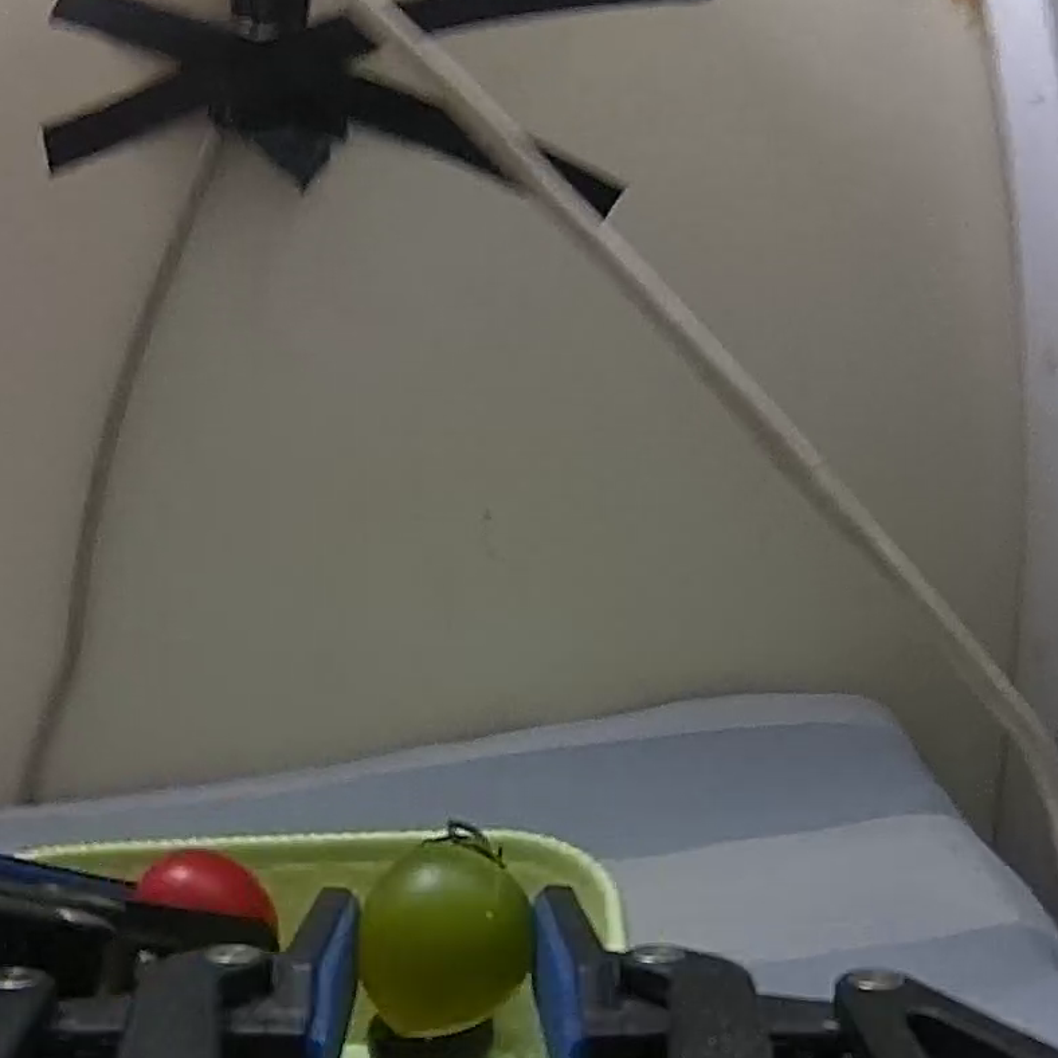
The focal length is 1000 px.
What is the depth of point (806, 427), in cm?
33.2
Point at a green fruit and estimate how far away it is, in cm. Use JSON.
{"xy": [446, 919], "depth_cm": 13.6}
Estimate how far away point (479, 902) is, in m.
0.14
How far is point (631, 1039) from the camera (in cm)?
9.5
